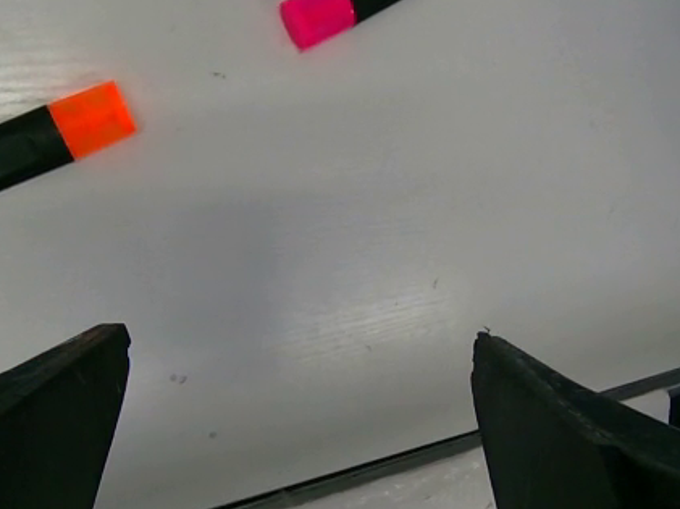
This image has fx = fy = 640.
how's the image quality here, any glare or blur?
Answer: It's a bit soft and grainy, with some glare reflecting off the pale surface.
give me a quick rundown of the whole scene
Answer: A pale, slightly marked surface with a dark edge strip fills most of the view. Two dark marker-like items, one with a bright orange end and one with a bright pink end, are cut off by the frame near the top. Two dark gripper fingers come in from the lower corners.
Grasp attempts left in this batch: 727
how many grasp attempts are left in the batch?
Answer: 727 grasp attempts
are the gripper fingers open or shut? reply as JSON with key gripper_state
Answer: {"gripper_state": "open"}
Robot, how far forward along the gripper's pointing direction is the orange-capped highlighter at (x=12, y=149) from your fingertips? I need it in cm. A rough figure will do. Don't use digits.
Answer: thirteen centimetres
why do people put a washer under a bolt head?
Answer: It spreads the clamping load and protects the surface from damage as the bolt is tightened.
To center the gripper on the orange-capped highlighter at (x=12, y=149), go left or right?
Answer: left
